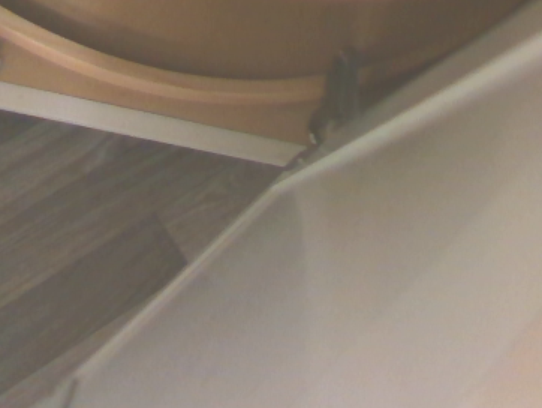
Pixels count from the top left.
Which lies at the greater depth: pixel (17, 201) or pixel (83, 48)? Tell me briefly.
pixel (17, 201)
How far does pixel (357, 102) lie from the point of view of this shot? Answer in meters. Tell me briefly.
Around 0.753 metres.
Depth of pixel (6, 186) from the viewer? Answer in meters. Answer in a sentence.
The camera is 0.876 metres from pixel (6, 186).
